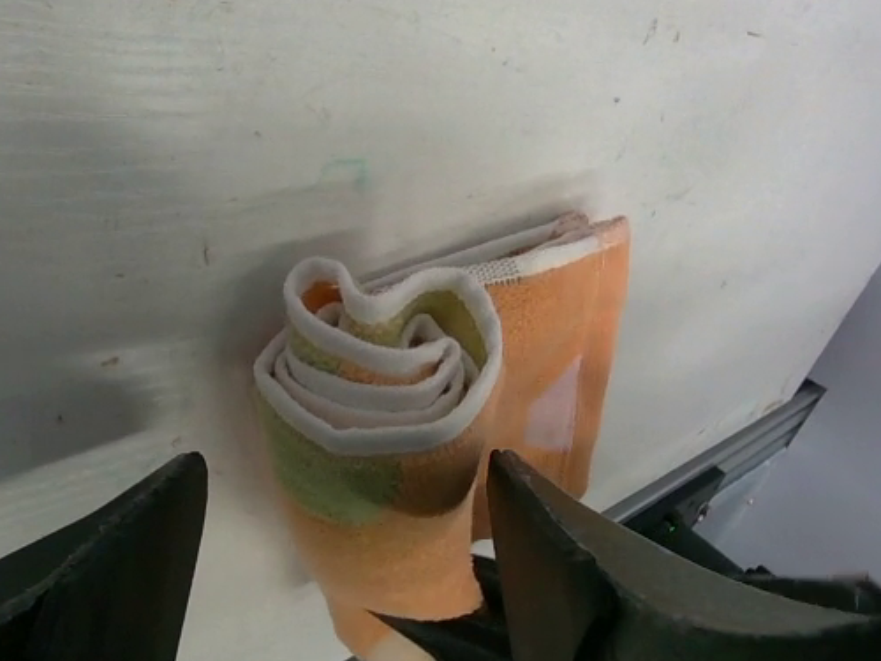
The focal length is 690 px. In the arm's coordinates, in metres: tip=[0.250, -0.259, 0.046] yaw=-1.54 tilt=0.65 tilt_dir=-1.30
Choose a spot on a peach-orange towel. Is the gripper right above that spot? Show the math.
Peach-orange towel: pixel (411, 430)
Going straight down, the gripper lands at: (348, 461)
Offset right in the picture ≈ 0.008 m
Offset up in the picture ≈ 0.014 m
Picture right, in the arm's axes = (cos(yaw), sin(yaw)) = (cos(-1.54), sin(-1.54)) = (0.031, -1.000)
Picture up, in the arm's axes = (-sin(yaw), cos(yaw)) = (1.000, 0.031)
Move = offset right · picture right + offset up · picture up = 0.008 · (0.031, -1.000) + 0.014 · (1.000, 0.031) = (0.014, -0.008) m
Goal = tip + move = (0.250, -0.259) + (0.014, -0.008) = (0.264, -0.267) m
Distance to move = √(0.014² + (-0.008)²) = 0.016 m
Lined up (within 0.02 m)? 0.016 < 0.02, so yes
